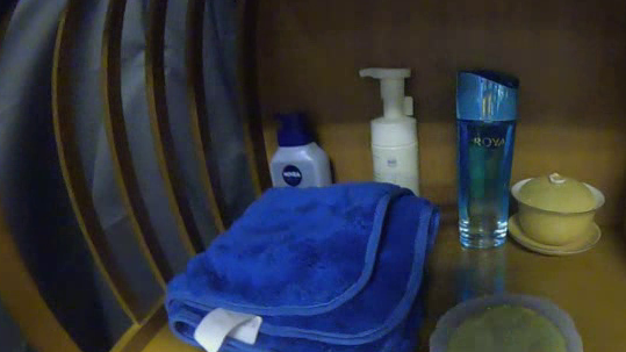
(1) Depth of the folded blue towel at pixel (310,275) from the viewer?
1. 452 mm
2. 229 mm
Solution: 2
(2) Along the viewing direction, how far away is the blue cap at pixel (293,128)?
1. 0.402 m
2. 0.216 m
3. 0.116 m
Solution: 1
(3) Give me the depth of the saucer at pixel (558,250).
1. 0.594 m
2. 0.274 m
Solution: 2
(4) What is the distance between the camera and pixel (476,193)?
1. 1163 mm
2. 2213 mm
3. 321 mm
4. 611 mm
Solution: 3
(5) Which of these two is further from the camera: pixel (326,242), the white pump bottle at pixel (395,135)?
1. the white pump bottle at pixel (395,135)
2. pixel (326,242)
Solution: 1
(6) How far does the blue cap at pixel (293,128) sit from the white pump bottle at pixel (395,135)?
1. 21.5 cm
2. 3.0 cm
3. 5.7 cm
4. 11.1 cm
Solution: 4
